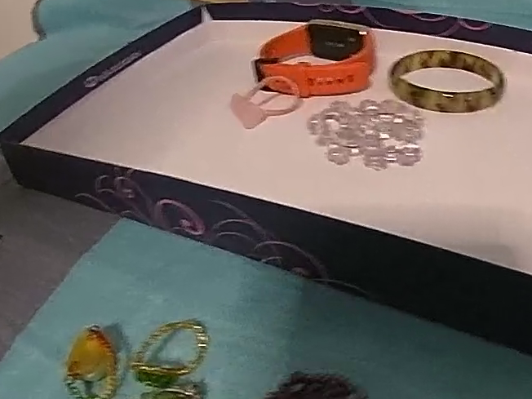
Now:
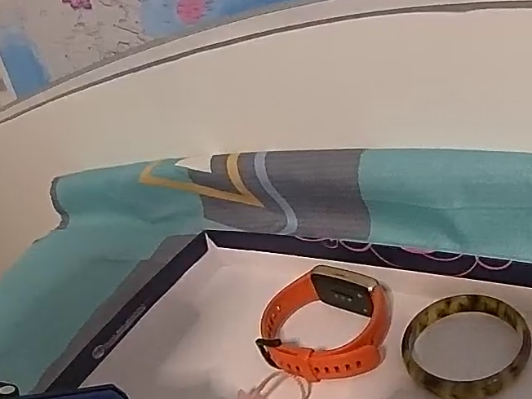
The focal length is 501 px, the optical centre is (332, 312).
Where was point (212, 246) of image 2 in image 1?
[207, 19]
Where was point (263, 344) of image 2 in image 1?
[260, 63]
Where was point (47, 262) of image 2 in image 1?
[25, 63]
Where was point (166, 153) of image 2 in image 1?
out of view
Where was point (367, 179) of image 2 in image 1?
out of view
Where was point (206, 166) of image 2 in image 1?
out of view
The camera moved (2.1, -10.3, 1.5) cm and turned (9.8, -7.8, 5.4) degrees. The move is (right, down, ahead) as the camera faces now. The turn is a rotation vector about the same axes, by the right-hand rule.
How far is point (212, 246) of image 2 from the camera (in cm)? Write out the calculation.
Same point in image 1: (207, 19)
Lens distortion: too large to triangulate
Depth by eye ≈ 33.8 cm
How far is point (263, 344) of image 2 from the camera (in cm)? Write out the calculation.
Same point in image 1: (260, 63)
Lens distortion: too large to triangulate
Depth by eye ≈ 24.8 cm
